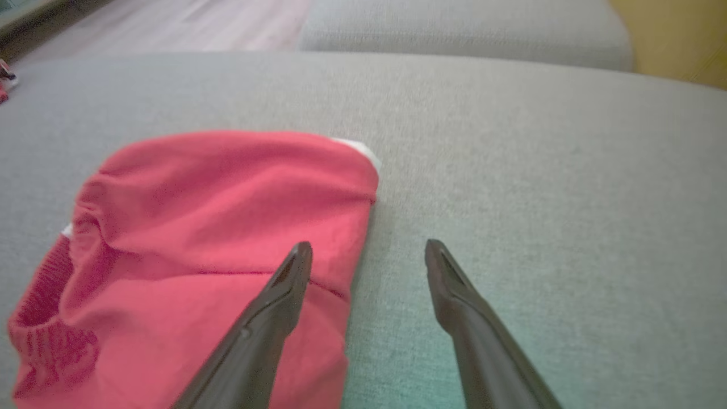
Please verify whether the lens is less than 40 cm from pixel (660,199). -> yes
Please verify whether the lens is less than 10 cm from pixel (673,183). -> no
Please verify whether the lens is less than 10 cm from pixel (585,174). -> no
Please verify whether the lens is less than 9 cm from pixel (61,201). -> no
Please verify whether the lens is less than 5.4 cm from pixel (208,208). -> no
